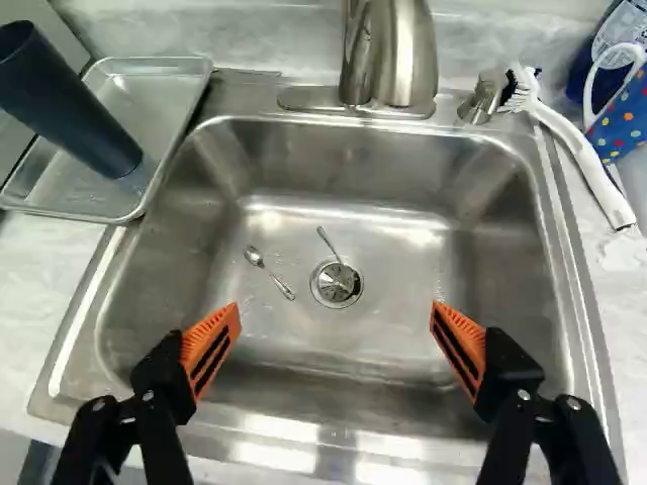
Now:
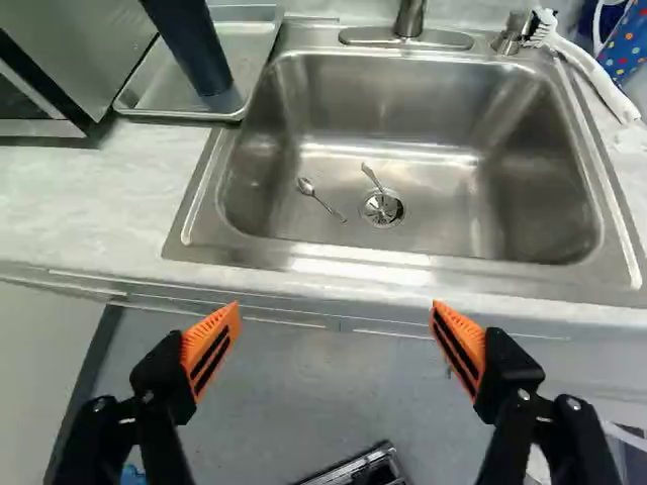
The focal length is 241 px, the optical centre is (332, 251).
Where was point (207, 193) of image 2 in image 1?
[85, 324]
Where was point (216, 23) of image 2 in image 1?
[138, 75]
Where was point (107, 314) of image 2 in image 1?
hidden
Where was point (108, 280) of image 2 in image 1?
out of view
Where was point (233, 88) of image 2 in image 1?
[141, 166]
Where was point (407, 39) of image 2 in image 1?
[355, 107]
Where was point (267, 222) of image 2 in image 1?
[199, 308]
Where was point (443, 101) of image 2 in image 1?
[403, 170]
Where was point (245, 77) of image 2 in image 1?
[156, 153]
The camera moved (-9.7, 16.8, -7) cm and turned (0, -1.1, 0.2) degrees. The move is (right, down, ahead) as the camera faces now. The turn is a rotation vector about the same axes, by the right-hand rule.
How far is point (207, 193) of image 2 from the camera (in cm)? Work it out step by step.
In image 1: (85, 324)
Lens distortion: small
With the camera's turn undone = (85, 324) rotated by (0, 1.1, -0.2) degrees = (95, 323)
Disparity in y = 323 - 193 = 130 px
Pixels from centre = 323 - 251 = 72 px
Depth = (focal length × move down - pixels from centre × move ahead) / disparity = (241 × 16.8 - 72 × (-7)) / 130 = (4048.8 - (-504)) / 130 = 4552.8 / 130 = 35.0 cm
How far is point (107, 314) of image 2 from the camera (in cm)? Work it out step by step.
In image 1: hidden, so can't triangulate
Depth ≈ 106.2 cm
